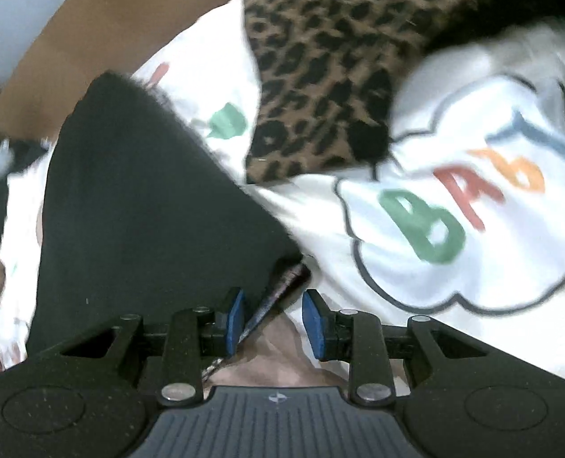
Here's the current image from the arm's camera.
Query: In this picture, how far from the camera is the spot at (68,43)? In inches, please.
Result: 18.7 inches
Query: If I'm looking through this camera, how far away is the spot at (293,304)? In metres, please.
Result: 0.163 metres
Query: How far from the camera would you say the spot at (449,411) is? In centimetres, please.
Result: 5.0 centimetres
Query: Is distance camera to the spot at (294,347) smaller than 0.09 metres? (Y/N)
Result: N
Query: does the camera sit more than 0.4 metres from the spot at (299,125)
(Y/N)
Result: N
